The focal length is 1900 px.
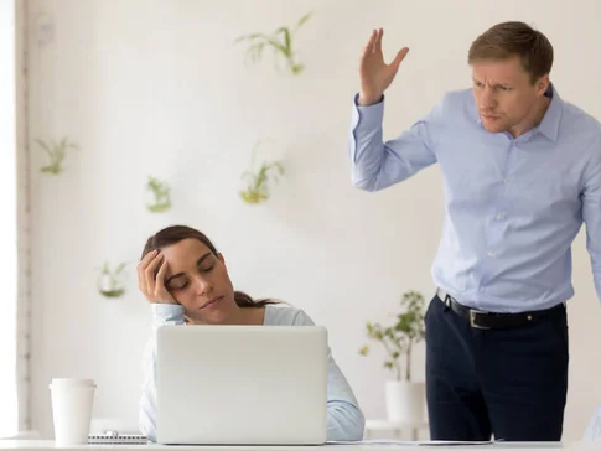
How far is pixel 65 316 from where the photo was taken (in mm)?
7349

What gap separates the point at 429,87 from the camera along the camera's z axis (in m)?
7.29

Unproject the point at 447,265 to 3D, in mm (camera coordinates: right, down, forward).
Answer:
(326, 89, 4197)

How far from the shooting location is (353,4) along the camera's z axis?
24.1 feet

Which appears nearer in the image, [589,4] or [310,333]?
[310,333]

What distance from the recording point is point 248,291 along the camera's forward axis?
7283 millimetres

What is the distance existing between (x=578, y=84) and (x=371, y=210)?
0.92 m

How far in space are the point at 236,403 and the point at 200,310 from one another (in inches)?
45.9

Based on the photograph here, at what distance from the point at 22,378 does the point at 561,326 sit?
143 inches

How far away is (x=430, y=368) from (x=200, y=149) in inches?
134

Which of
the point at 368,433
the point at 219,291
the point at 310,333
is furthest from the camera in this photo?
the point at 368,433

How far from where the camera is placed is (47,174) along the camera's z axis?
7.40 meters

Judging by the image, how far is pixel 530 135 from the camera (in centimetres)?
407

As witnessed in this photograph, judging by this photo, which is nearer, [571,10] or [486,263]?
[486,263]

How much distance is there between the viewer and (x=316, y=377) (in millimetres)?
2475

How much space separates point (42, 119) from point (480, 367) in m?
3.81

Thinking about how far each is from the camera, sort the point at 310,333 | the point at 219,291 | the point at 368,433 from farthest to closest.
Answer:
the point at 368,433 → the point at 219,291 → the point at 310,333

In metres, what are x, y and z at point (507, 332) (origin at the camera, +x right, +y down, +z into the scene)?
(0.43, 0.22, 3.95)

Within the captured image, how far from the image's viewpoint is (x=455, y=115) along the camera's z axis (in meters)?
4.23

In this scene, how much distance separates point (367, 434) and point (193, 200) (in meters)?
1.14

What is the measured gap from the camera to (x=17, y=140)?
7.23m

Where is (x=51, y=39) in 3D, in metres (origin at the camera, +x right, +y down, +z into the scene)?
(-0.98, -0.73, 7.47)

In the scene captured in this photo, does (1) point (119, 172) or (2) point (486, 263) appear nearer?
(2) point (486, 263)
